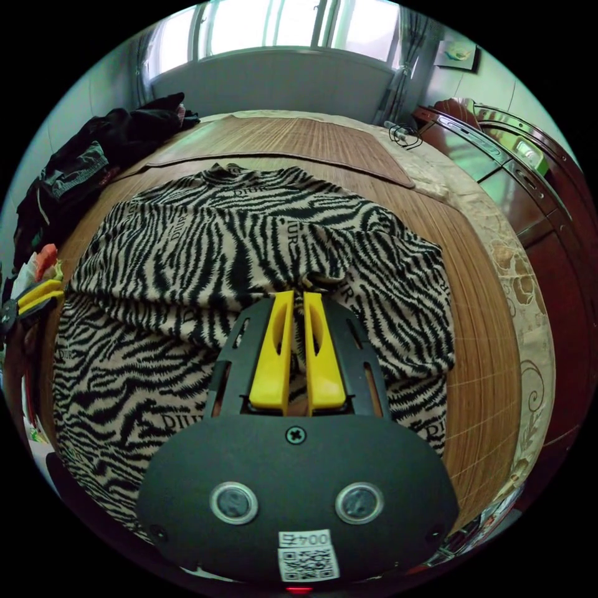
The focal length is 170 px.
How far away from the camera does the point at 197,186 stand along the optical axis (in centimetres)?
22.8

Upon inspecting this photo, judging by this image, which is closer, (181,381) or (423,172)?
(181,381)

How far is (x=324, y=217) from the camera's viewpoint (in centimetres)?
21.4

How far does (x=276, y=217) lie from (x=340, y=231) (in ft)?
0.257

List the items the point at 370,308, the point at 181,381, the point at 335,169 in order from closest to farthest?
the point at 181,381, the point at 370,308, the point at 335,169

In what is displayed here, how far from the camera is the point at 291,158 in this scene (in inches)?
11.67

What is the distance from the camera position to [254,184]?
0.751 ft

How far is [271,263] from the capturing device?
166mm

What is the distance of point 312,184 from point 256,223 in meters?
0.132

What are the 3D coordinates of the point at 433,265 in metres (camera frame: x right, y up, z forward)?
(0.169, 0.046, 0.179)

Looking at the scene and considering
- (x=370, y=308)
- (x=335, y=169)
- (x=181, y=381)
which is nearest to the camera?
(x=181, y=381)

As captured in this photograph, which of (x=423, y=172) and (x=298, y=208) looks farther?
(x=423, y=172)

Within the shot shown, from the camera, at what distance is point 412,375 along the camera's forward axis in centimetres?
13.0

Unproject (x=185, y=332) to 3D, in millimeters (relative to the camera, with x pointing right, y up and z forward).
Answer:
(-101, -27, 128)

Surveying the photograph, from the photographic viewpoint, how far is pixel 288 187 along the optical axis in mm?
236

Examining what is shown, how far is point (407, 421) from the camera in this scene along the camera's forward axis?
0.404ft

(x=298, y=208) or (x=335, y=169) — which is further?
(x=335, y=169)

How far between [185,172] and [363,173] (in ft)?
1.268

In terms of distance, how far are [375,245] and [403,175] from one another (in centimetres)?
36.1

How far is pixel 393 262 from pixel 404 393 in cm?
14.5

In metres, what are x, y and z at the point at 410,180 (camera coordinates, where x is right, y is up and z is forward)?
(0.292, 0.325, 0.338)

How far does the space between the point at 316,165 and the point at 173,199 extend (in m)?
0.282

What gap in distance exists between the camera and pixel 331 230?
7.34 inches
